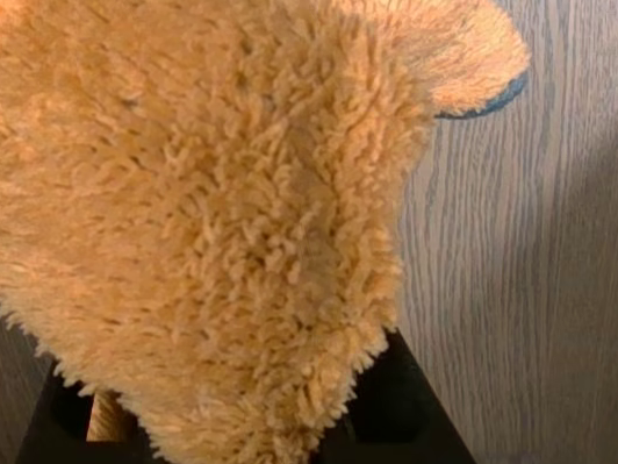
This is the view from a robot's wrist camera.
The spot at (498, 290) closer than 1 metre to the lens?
Yes.
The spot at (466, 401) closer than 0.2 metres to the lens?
No.
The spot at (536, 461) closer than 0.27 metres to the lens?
No.
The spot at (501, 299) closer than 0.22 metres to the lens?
No.
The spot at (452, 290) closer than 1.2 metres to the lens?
Yes.
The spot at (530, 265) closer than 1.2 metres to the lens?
Yes.
